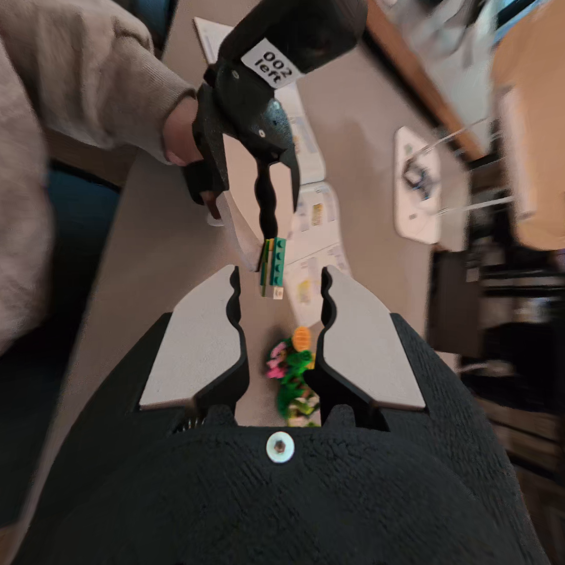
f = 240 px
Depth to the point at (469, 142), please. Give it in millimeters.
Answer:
608 mm
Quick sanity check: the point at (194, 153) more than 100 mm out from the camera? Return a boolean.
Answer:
True
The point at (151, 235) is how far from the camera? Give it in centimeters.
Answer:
23.4 cm
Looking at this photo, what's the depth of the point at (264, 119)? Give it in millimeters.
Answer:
183 mm
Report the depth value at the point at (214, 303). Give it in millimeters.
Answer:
97 mm
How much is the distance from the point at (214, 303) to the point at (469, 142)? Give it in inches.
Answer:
31.8 in
